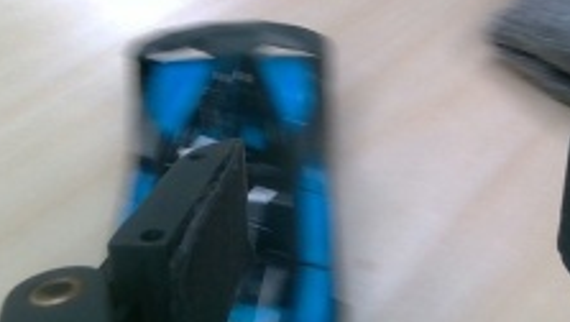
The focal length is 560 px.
Question: What is the direct line distance between pixel 435,60 and the car at 246,88?
Answer: 88 millimeters

Question: Compare the car at 246,88 with pixel 315,226: which one is closer to the camera?
Answer: Pixel 315,226

Question: What's the range from the camera to pixel 474,187?
Answer: 195 millimeters

Question: Does the camera see pixel 259,269 from a shorter distance than pixel 8,164? Return a boolean.
Answer: True

